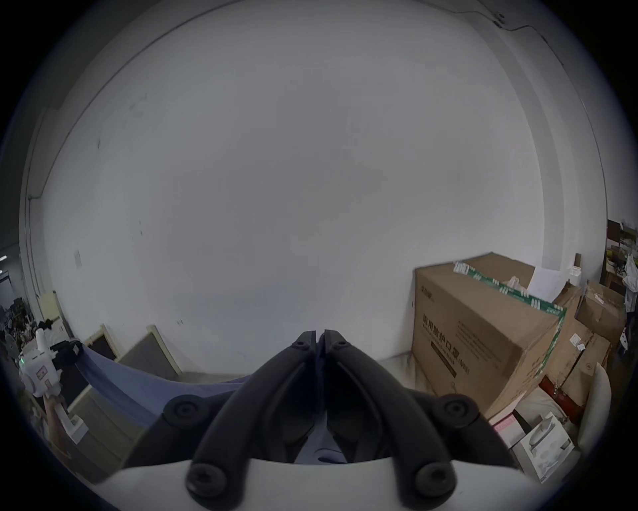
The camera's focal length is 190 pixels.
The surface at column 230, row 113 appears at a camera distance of 24.6 in.
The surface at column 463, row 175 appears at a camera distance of 27.1 in.
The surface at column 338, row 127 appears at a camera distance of 25.9 in.
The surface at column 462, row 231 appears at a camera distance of 29.5 in.
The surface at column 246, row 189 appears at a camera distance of 27.7 in.
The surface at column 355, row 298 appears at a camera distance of 32.2 in.
